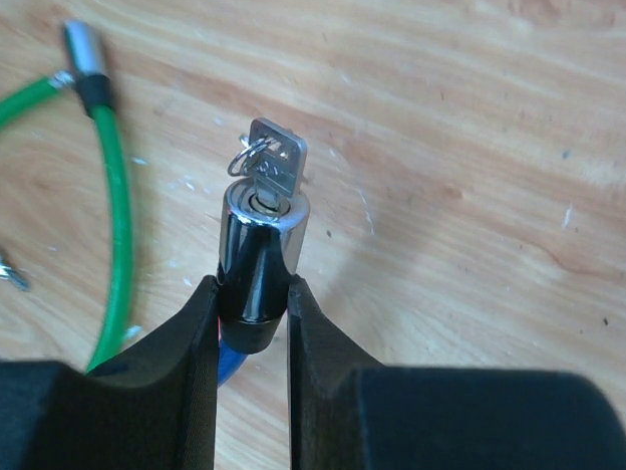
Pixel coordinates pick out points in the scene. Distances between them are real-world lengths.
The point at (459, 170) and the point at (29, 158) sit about 260mm from each other.
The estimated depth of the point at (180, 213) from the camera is 242mm.
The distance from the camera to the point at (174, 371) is 71mm.
